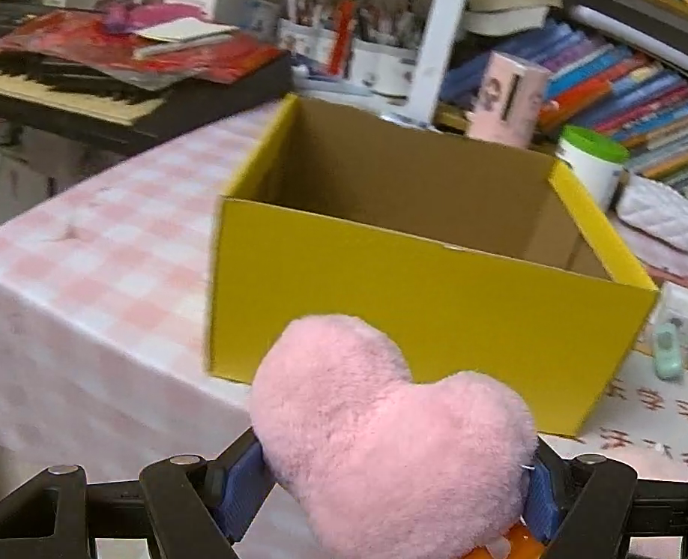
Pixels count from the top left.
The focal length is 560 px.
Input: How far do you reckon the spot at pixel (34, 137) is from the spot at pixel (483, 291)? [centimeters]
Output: 125.0 centimeters
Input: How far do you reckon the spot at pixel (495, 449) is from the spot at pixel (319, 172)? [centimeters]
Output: 39.6 centimeters
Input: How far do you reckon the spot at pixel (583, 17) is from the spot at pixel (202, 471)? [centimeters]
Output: 83.3 centimeters
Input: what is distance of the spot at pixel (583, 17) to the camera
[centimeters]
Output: 70.9 centimeters
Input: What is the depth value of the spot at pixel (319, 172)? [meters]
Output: 0.481 meters
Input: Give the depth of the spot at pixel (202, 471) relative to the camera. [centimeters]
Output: 10.1 centimeters
